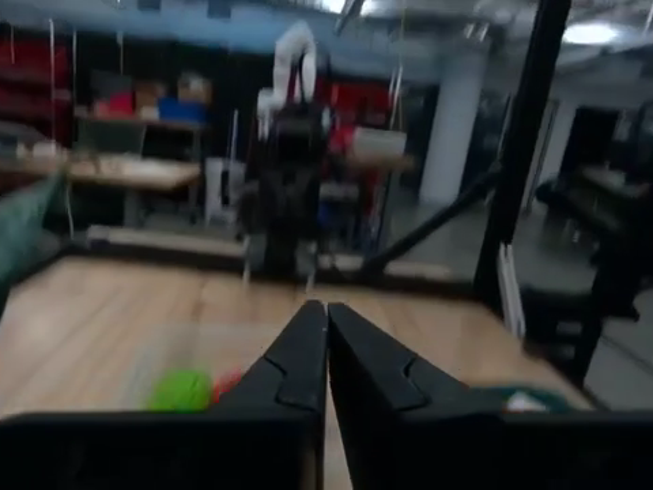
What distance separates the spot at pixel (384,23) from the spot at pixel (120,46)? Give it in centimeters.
299.8 centimeters
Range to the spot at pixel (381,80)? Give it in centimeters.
503.0 centimeters
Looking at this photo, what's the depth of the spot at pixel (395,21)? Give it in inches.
201.5 inches
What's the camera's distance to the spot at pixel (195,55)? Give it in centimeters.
492.7 centimeters
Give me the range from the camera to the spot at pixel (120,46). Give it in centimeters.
475.6 centimeters
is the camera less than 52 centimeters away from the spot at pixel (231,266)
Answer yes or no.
No
